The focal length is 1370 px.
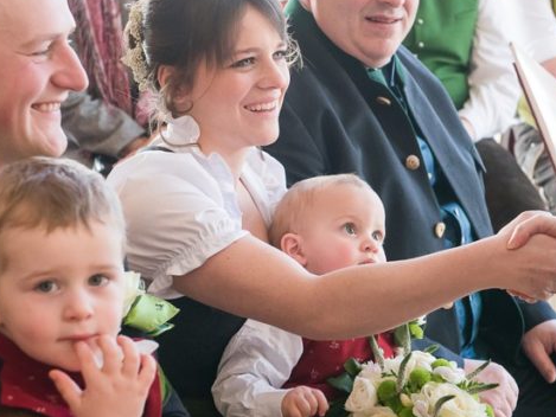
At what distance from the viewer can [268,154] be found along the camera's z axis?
2.46m

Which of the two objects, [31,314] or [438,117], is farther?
[438,117]

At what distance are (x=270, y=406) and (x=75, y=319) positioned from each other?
51 centimetres

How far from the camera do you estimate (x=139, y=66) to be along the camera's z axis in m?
2.30

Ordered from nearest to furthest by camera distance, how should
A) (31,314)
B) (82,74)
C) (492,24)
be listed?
1. (31,314)
2. (82,74)
3. (492,24)

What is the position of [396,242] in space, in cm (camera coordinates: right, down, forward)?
(22, 6, 253)

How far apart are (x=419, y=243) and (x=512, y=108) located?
5.19ft

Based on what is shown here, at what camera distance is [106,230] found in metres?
1.60

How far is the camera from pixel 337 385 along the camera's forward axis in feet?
6.83

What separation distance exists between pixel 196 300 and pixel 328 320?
24cm

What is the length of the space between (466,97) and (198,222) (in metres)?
2.14

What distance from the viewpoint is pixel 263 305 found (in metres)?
2.02

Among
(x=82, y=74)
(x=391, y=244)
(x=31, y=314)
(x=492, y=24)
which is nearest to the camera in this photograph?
(x=31, y=314)

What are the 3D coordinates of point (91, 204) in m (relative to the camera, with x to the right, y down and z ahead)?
(-0.22, -0.01, 1.61)

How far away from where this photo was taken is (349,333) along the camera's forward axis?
203cm

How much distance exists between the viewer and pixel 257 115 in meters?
2.23

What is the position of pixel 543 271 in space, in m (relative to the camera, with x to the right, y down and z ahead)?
(0.39, 0.09, 2.01)

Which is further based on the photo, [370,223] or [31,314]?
[370,223]

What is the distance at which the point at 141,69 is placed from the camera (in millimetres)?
2298

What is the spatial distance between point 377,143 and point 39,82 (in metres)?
0.89

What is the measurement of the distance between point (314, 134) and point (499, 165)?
1.50m

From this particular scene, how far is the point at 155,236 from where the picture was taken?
6.76 feet

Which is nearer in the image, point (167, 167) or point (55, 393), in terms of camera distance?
point (55, 393)
